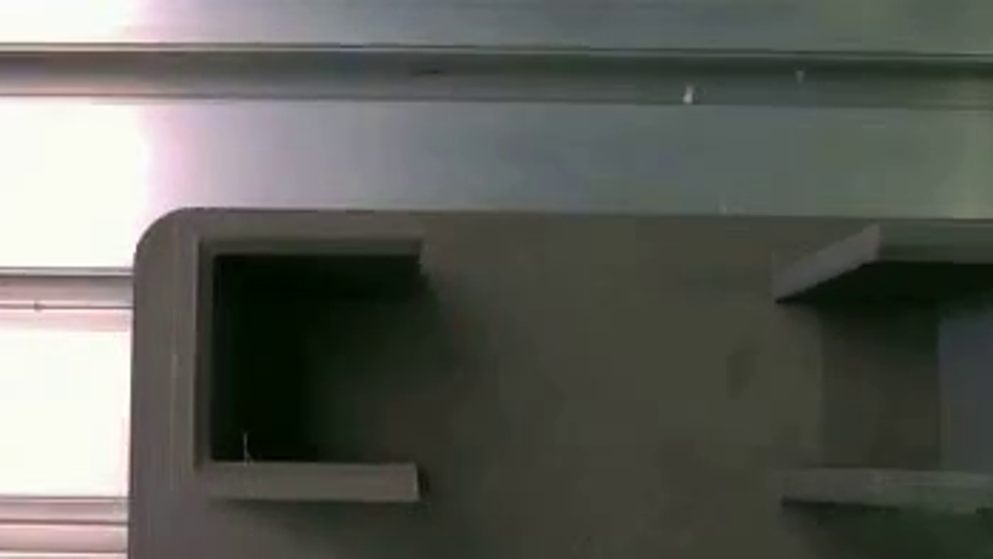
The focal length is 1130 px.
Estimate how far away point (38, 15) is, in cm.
20.0
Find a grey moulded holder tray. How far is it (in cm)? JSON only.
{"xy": [971, 336], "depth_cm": 17.6}
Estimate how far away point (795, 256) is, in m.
0.189
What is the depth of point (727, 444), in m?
0.187
